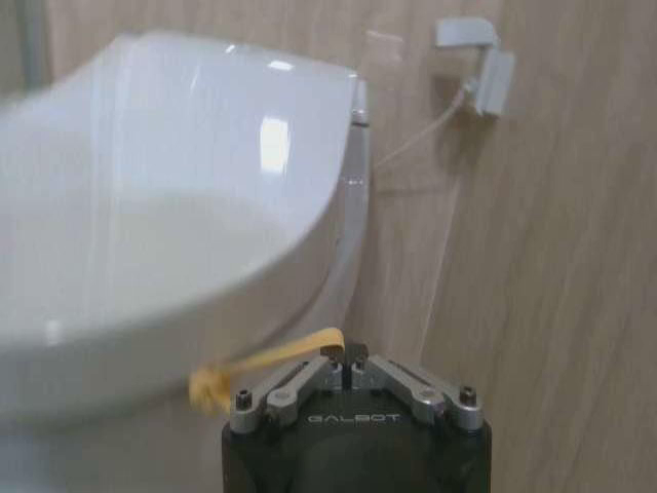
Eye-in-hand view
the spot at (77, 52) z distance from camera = 793 mm
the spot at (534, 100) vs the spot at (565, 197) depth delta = 115 mm
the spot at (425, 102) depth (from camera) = 757 mm
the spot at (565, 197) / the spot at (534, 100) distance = 190 mm
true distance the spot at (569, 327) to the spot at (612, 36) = 299 mm
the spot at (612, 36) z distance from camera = 444 mm
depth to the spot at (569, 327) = 454 mm
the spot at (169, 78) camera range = 448 mm
